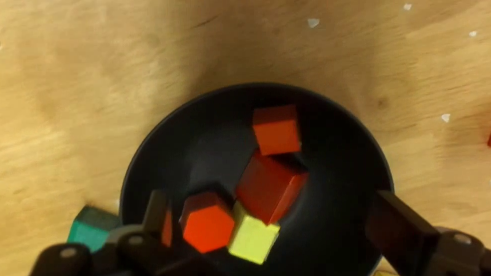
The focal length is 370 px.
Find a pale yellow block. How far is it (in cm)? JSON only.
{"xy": [255, 239], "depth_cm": 27.3}
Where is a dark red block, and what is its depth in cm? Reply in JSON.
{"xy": [261, 186], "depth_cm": 27.0}
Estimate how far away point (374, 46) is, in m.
0.258
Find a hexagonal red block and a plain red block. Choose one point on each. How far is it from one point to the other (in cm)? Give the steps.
Hexagonal red block: pixel (208, 229), depth ≈ 26.9 cm
Plain red block: pixel (278, 138), depth ≈ 25.3 cm
Difference in the image plane ≈ 8.1 cm
Depth difference = 26.9 - 25.3 = 1.6 cm
Total distance = √(difference in the image plane² + depth difference²) = √(8.1² + 1.6²) = 8.3 cm
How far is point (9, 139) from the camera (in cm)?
28.6
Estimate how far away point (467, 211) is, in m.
0.297
